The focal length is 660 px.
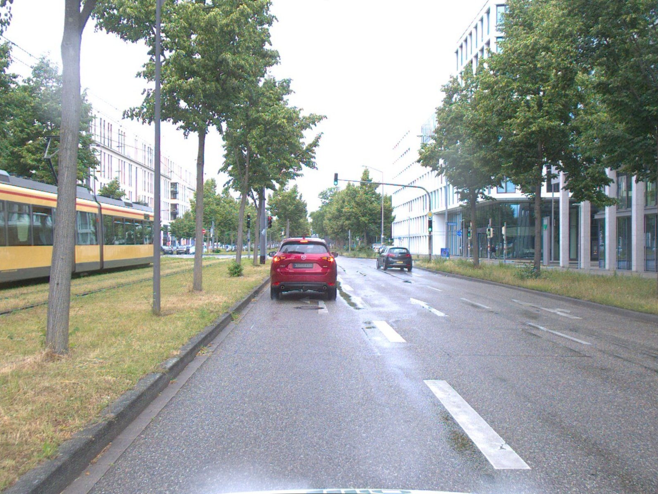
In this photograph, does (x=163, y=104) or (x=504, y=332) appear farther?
(x=163, y=104)

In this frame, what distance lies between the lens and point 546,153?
2978cm

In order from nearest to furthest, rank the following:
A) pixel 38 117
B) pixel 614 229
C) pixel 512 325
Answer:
1. pixel 512 325
2. pixel 38 117
3. pixel 614 229

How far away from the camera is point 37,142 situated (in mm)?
34661

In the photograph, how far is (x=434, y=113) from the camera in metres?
38.6

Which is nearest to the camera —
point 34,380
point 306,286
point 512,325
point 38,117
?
point 34,380

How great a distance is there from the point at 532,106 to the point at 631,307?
11.6 meters

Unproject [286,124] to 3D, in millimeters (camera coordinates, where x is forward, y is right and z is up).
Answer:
(24932, -1586, 4378)

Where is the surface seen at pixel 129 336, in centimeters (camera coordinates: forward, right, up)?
(849, -255, -109)

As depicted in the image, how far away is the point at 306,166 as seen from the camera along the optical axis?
37207 mm

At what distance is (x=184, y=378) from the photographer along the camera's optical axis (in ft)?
24.5

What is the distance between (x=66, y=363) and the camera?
712cm

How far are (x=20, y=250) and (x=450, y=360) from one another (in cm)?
1579

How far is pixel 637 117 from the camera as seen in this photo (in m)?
17.7

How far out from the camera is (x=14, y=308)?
46.9 feet

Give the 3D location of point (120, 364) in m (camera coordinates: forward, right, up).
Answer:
(7.25, -2.28, -1.22)

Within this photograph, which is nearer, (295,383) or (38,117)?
(295,383)

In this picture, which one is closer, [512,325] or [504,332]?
[504,332]

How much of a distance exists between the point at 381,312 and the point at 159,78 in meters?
6.70

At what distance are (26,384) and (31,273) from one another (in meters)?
16.0

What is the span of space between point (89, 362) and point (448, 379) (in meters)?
4.03

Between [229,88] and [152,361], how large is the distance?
11.7m

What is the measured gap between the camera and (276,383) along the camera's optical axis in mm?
7355
